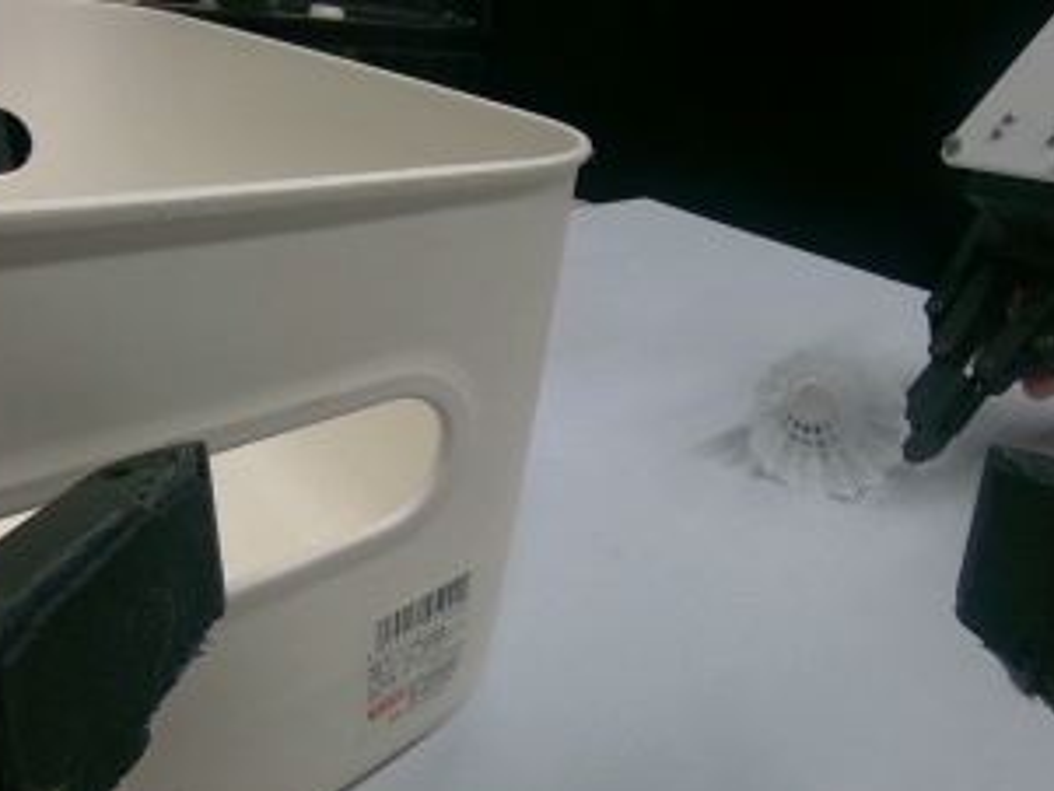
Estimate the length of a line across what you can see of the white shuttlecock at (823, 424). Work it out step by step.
Real size: about 6.6 cm
Edges: (755, 407), (901, 444)
Apparent size = sqrt((901 - 755)^2 + (444 - 407)^2) = 151 px
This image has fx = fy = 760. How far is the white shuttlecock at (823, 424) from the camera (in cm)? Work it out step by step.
Distance = focal length * real size / apparent size = 760 * 6.6 / 151 = 33.2 cm
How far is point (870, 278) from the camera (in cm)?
62.9
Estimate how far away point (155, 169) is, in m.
0.293
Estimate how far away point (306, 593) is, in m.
0.149
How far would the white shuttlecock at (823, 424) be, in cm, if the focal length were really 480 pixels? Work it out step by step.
Distance = focal length * real size / apparent size = 480 * 6.6 / 151 = 21.0 cm
